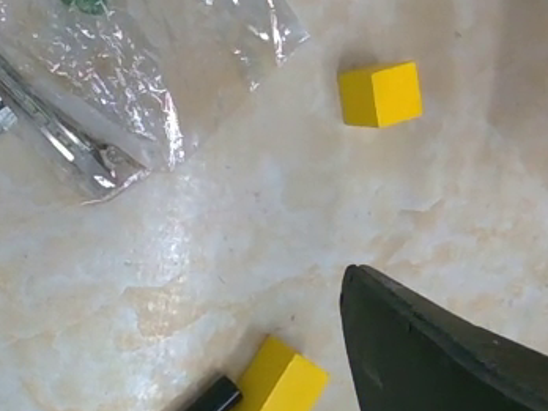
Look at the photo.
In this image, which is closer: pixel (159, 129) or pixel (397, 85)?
Pixel (159, 129).
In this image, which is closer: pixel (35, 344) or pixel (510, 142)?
Pixel (35, 344).
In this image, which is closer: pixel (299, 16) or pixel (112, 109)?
Pixel (112, 109).
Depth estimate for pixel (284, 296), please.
I'd estimate 33.7 cm.
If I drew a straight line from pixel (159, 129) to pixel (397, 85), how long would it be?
Around 11.1 cm, point to point.
